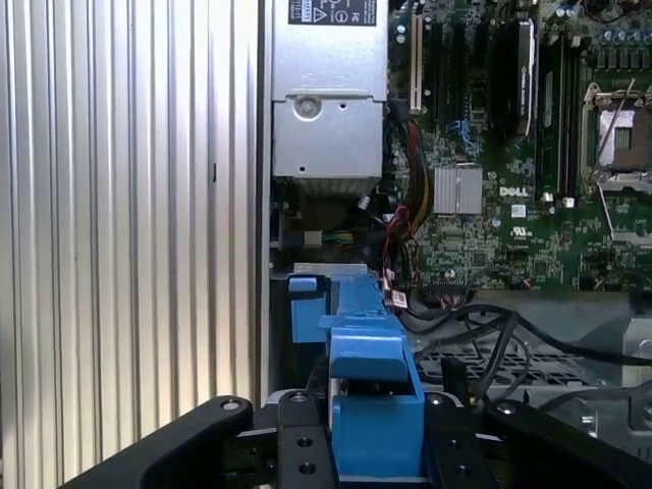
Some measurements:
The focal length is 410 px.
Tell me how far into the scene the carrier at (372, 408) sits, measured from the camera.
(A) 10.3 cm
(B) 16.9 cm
A
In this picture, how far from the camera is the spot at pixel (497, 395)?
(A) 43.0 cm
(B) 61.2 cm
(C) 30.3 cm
C
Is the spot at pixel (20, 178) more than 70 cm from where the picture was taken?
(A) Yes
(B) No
B
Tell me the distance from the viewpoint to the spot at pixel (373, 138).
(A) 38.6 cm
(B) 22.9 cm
B
